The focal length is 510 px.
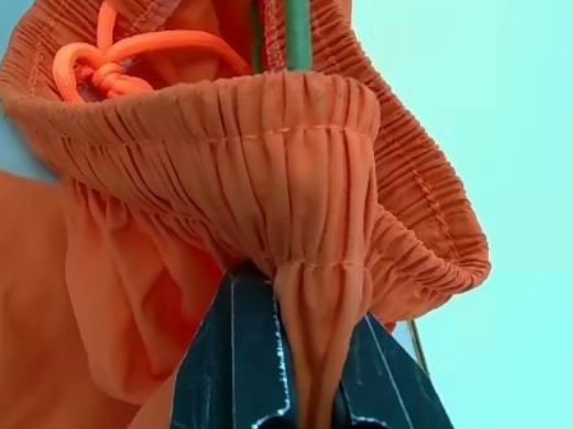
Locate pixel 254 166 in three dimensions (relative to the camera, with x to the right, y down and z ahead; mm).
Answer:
(-4, -6, 68)

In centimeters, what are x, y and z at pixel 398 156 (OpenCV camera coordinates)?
(2.7, -1.4, 12.8)

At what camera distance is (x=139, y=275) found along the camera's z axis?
116 millimetres

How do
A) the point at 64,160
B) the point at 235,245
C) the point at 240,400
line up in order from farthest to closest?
1. the point at 64,160
2. the point at 235,245
3. the point at 240,400

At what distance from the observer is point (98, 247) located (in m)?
0.126

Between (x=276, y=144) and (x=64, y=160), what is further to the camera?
(x=64, y=160)

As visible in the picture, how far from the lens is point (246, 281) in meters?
0.074

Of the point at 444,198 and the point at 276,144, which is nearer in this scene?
the point at 276,144

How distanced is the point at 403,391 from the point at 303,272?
20 millimetres

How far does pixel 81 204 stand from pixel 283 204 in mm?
80

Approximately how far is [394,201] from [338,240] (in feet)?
0.213

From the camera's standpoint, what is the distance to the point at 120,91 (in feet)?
0.451

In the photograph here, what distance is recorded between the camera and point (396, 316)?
0.343 feet

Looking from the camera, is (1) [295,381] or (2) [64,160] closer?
(1) [295,381]

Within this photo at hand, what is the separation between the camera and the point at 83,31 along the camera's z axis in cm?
14.8

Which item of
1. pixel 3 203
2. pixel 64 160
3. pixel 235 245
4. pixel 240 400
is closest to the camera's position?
pixel 240 400

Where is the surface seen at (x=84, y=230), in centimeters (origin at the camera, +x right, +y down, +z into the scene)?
(-5.3, 0.4, 13.0)

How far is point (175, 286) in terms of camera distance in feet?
0.380

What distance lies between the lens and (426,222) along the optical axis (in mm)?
128

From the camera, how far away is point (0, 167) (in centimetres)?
22.0

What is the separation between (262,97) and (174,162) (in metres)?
0.018

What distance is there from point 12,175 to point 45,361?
0.075m
